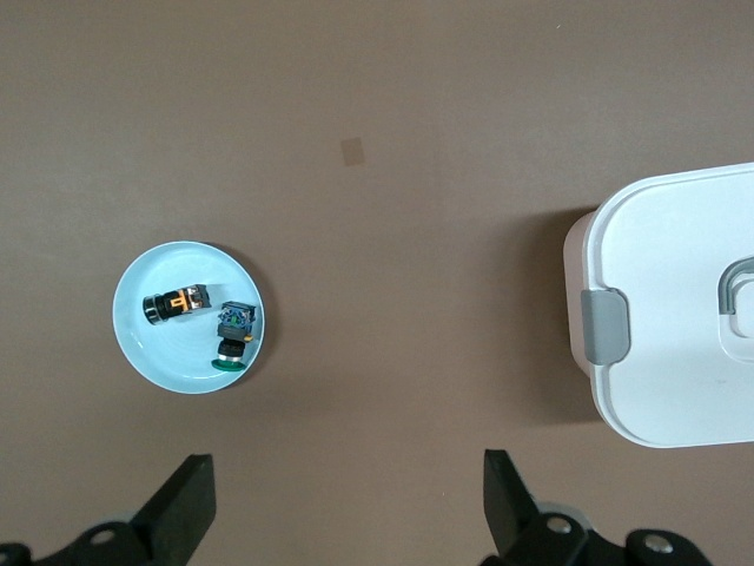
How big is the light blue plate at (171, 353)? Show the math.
Actual span ≈ 18.4 cm
Edges: (189, 242), (189, 393)
Span in pixels = 393 − 242 = 151 px
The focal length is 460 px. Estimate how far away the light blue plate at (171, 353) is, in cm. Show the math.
Distance from the camera = focal length × actual span / span in pixels = 460 × 18.4 / 151 = 56.1 cm
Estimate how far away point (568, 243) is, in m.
0.492
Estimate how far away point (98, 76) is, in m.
0.534
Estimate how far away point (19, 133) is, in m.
0.547
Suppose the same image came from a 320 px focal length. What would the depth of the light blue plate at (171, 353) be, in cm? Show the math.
Distance from the camera = focal length × actual span / span in pixels = 320 × 18.4 / 151 = 39.0 cm
